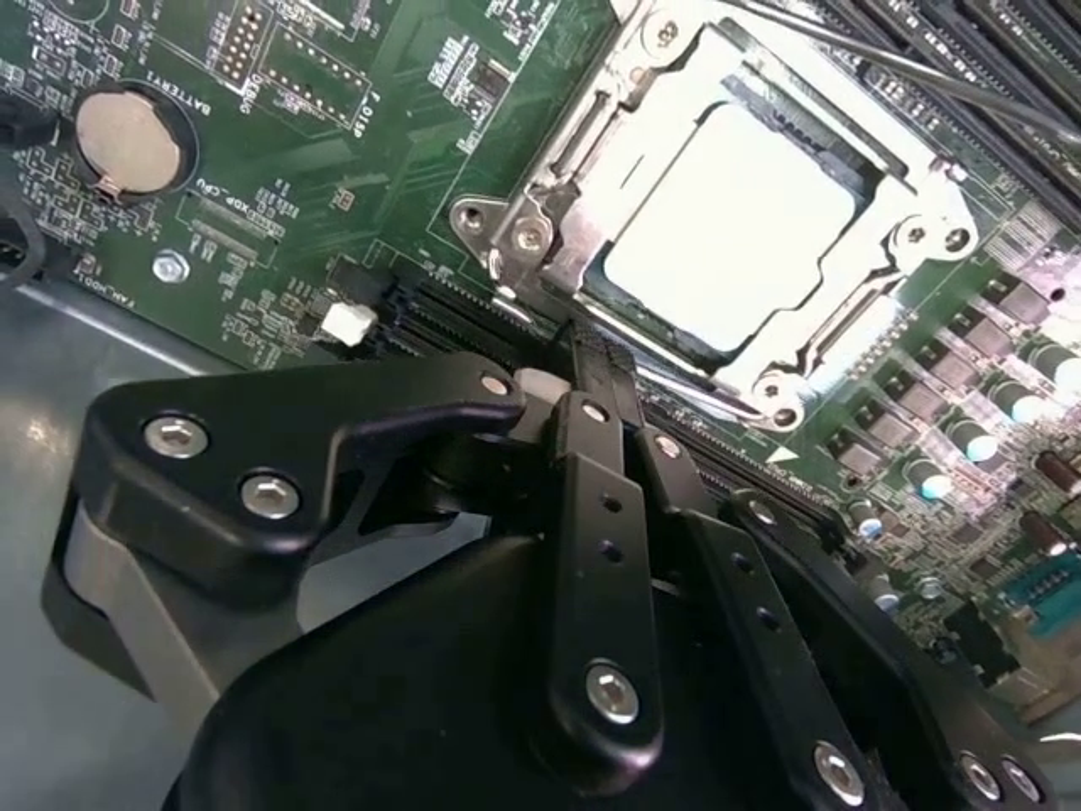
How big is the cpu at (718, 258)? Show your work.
Actual size ~ 4.4 cm
Edge pixels: (672, 324), (798, 148)
Apparent size = sqrt((798 - 672)**2 + (324 - 148)**2) = 216 px
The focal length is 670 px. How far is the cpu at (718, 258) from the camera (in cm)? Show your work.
Distance = focal length * actual size / apparent size = 670 * 4.4 / 216 = 13.6 cm
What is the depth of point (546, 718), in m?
0.061
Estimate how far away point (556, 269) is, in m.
0.147
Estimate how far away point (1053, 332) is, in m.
0.164
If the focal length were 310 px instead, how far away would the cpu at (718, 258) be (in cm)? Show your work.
Distance = focal length * actual size / apparent size = 310 * 4.4 / 216 = 6.3 cm
